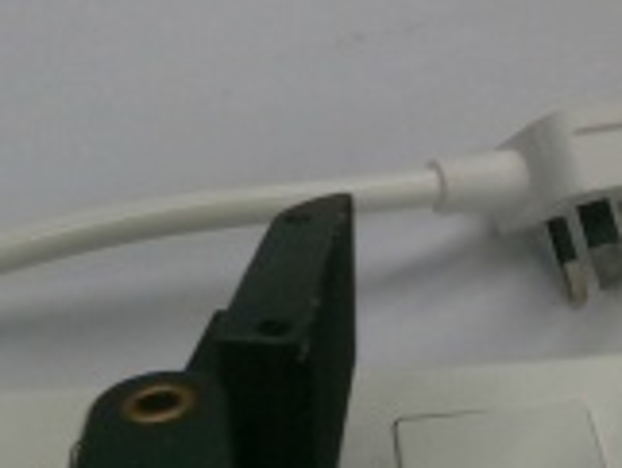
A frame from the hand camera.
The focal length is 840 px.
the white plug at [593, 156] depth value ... 0.15 m.
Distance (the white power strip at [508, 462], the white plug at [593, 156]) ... 0.06 m.
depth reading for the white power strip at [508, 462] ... 0.12 m.
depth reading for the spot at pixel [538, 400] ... 0.12 m.
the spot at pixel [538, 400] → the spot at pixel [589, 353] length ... 0.04 m.
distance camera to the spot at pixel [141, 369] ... 0.16 m.
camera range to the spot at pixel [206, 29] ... 0.22 m.
